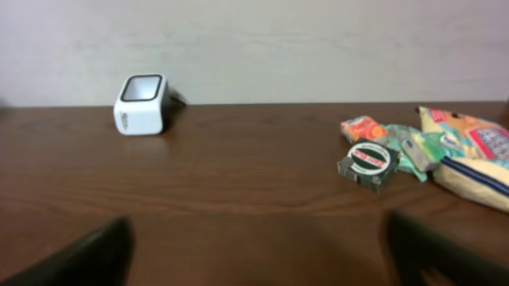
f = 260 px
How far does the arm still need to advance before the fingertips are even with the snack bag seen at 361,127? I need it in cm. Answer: 33.6 cm.
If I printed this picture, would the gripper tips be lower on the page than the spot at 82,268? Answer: No.
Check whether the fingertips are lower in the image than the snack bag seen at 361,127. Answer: Yes.
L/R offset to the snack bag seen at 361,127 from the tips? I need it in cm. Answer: Right 18.2 cm.
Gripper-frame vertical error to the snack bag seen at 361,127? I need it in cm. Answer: Down 8.7 cm.
